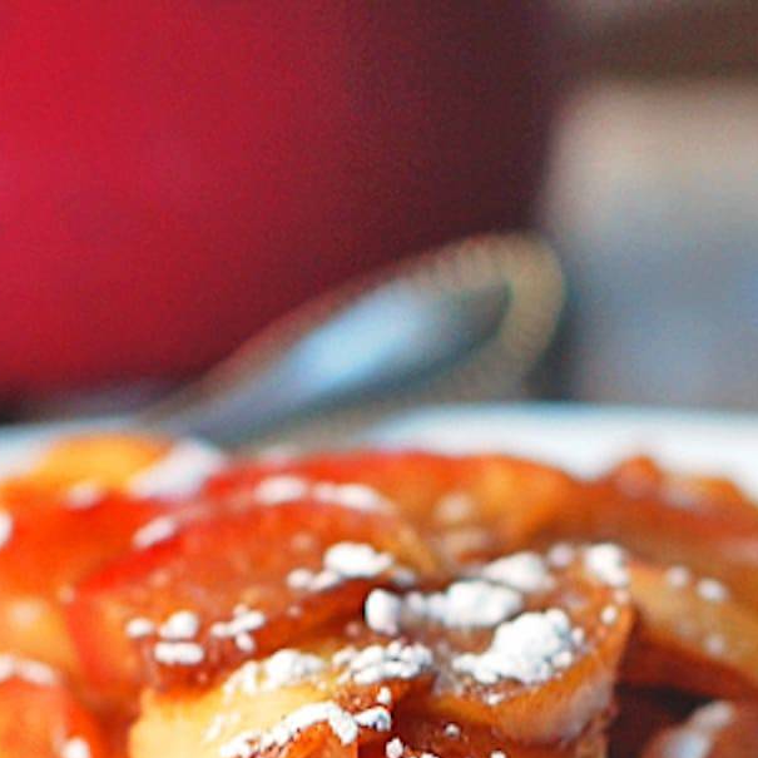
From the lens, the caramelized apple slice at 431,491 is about 39.6 centimeters away.
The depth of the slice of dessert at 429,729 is 35.2 centimeters.
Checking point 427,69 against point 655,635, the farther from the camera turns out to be point 427,69.
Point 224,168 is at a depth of 54.8 centimeters.
